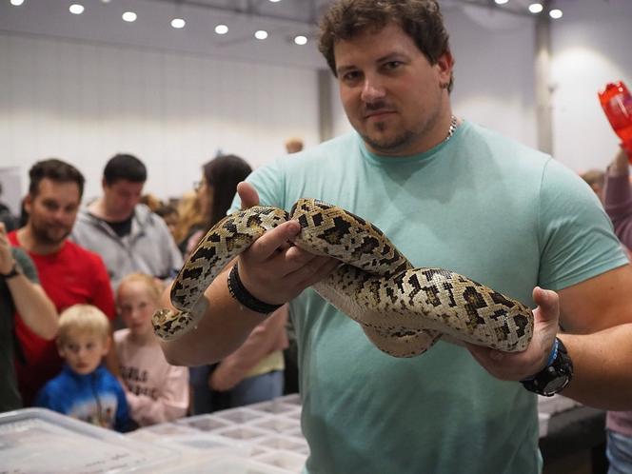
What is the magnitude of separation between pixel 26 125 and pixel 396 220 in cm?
456

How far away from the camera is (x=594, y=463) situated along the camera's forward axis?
12.0ft

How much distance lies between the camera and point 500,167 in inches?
66.0

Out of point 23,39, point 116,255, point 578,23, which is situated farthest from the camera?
point 578,23

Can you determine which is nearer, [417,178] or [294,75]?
[417,178]

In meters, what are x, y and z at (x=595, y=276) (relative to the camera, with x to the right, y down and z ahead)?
(0.58, 0.08, 1.57)

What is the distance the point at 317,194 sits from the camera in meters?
1.72

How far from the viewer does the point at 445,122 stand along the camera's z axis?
5.76 feet

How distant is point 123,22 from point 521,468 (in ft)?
8.93

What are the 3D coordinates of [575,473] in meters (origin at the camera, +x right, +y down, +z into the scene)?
(1.17, 1.07, 3.39)

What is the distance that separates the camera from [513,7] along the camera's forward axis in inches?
173

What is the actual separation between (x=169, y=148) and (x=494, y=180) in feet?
22.5

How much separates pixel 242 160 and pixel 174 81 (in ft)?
13.6

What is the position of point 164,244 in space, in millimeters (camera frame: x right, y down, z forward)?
(-830, 39, 4109)

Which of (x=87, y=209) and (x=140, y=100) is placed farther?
(x=140, y=100)

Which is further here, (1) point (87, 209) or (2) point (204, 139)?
(2) point (204, 139)

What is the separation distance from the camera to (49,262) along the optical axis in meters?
3.20

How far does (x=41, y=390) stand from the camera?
2.91 m

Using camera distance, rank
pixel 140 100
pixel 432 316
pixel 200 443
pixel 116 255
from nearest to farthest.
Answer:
pixel 432 316 → pixel 200 443 → pixel 116 255 → pixel 140 100

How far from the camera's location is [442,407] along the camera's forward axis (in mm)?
1604

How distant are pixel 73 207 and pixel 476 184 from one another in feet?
6.77

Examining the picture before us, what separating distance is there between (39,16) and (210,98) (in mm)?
5878

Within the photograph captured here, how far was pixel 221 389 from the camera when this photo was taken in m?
3.20
